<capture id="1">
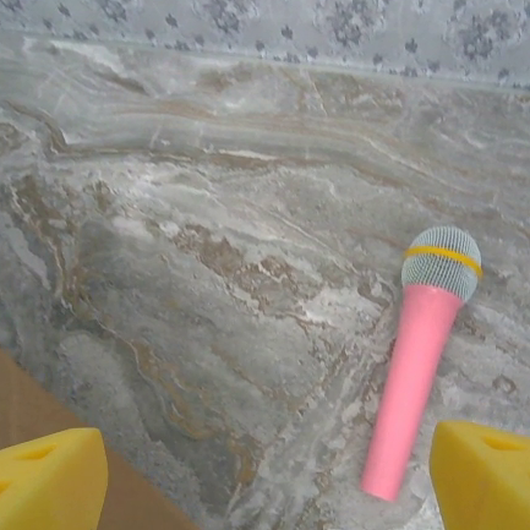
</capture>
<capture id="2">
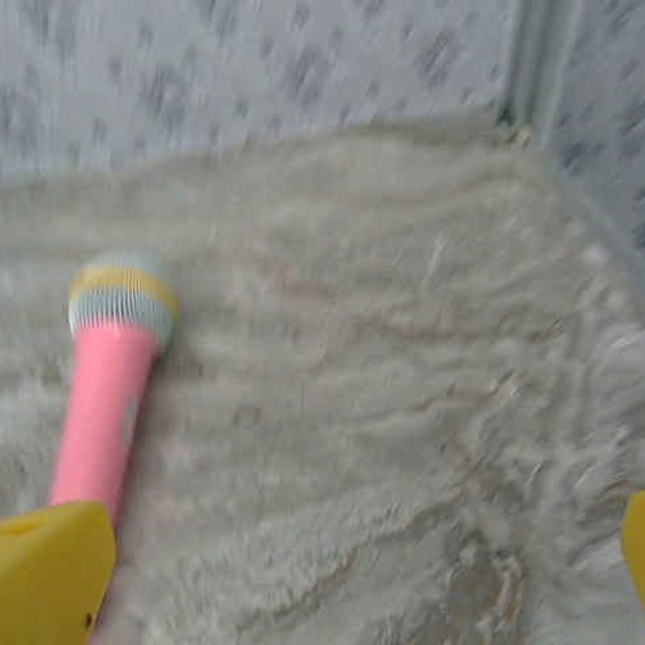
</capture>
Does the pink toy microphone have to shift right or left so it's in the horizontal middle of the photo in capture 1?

left

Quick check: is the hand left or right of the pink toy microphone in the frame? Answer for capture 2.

right

